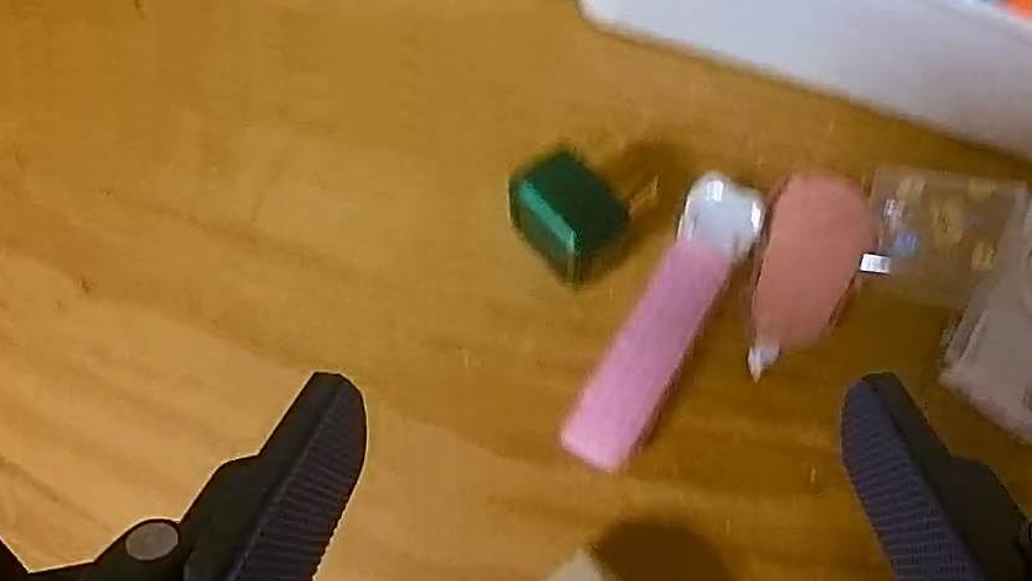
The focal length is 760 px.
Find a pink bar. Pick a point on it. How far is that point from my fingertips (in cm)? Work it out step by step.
Where the fingertips would meet: at (594, 383), depth: about 13.1 cm
Pink bar: at (651, 336), depth: about 24.0 cm
Forward = object depth - fingertip depth = 24.0 - 13.1 = 10.9 cm
Right of the fingertips: about 1.8 cm
Down from the fingertips: about 1.4 cm
Straight-line distance = sqrt(forward^2 + right^2 + down^2) = sqrt(10.9^2 + 1.8^2 + 1.4^2) = 11.1 cm
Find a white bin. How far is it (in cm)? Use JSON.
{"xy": [903, 78], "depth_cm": 28.8}
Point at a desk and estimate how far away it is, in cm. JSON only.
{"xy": [165, 127], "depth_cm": 28.6}
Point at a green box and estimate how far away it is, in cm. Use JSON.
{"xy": [577, 213], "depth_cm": 24.1}
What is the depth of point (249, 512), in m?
0.078
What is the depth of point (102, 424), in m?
0.227
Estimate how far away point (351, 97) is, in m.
0.299
